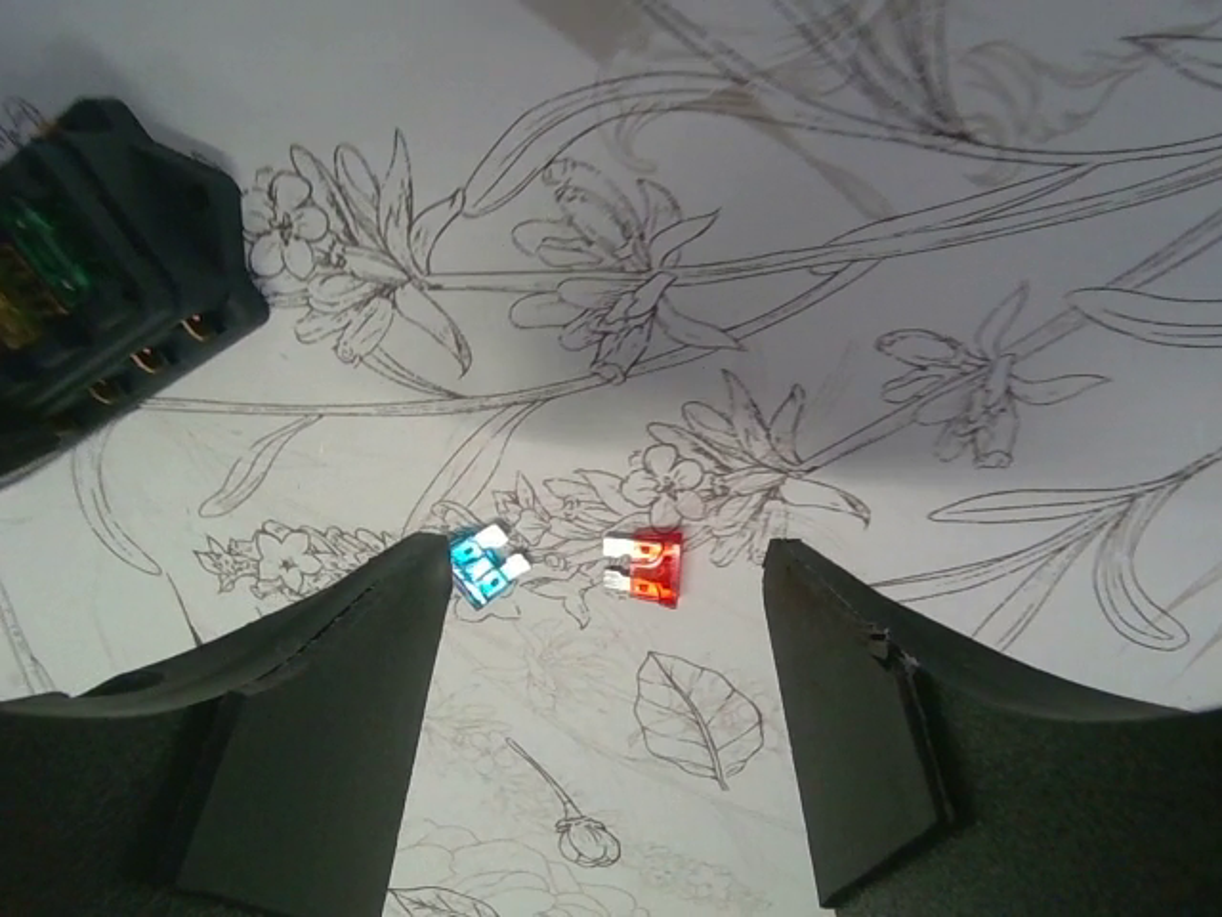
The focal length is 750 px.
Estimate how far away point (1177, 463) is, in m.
0.159
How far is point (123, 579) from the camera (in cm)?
20.5
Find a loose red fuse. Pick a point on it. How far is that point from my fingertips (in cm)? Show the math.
Where the fingertips would meet: pixel (588, 554), depth ≈ 14.9 cm
Loose red fuse: pixel (644, 568), depth ≈ 18.2 cm
Forward = object depth - fingertip depth = 18.2 - 14.9 = 3.3 cm
Right of the fingertips ≈ 1.2 cm
Down from the fingertips ≈ 0.8 cm
Distance = sqrt(forward^2 + right^2 + down^2) = sqrt(3.3^2 + 1.2^2 + 0.8^2) = 3.6 cm
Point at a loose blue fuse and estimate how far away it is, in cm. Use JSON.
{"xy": [487, 568], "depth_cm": 18.6}
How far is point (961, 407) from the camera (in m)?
0.159
